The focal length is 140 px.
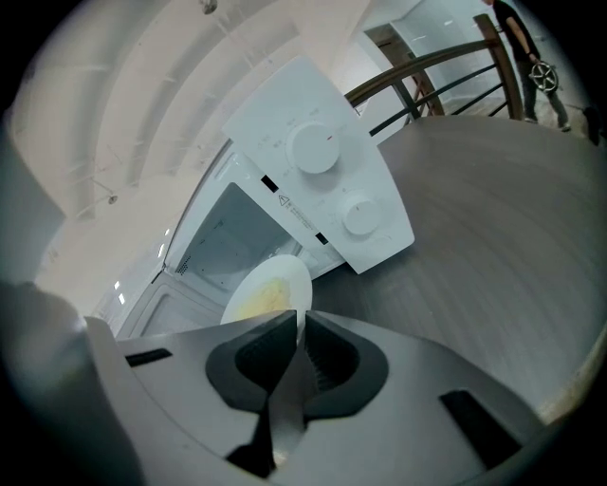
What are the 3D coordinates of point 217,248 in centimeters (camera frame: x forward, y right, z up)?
(44.4, -28.0, -1.5)

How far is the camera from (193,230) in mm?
206

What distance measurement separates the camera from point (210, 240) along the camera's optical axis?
42.4 centimetres

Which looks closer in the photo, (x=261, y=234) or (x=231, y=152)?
(x=231, y=152)

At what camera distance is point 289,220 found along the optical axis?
0.198 meters

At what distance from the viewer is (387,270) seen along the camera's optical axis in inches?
7.98

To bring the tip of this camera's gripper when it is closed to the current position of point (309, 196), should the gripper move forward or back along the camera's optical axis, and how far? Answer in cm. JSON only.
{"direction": "forward", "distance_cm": 3.6}

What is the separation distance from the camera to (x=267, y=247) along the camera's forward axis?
46.6 cm

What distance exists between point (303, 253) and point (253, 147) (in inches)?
8.49

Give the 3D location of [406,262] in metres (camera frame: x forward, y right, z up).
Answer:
(0.187, 0.160, -0.028)

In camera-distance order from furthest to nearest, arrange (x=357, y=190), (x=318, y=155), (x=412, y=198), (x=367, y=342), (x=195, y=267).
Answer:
(x=195, y=267) > (x=412, y=198) > (x=357, y=190) > (x=318, y=155) > (x=367, y=342)

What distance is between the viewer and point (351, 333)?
0.070 metres

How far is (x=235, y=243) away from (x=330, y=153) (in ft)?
1.642

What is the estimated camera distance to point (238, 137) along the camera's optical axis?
0.108m

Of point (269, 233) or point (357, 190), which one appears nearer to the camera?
point (357, 190)

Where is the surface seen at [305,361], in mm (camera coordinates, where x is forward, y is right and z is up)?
(191, 8, -187)

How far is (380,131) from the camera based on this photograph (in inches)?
24.41

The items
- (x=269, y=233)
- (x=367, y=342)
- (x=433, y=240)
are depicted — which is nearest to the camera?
(x=367, y=342)

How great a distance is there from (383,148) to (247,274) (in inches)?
28.86

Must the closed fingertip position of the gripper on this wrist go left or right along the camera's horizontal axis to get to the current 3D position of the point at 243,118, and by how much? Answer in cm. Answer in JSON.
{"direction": "left", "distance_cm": 4.3}

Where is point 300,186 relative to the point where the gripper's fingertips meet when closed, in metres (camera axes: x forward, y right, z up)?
(0.030, 0.006, 0.110)

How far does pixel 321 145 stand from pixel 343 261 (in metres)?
0.190

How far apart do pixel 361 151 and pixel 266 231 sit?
1.402 feet

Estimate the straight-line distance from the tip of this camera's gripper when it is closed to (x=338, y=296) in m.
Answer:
0.151

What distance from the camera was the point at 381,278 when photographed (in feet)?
0.659

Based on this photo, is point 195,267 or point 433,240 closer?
point 433,240

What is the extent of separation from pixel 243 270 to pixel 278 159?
1.412 feet
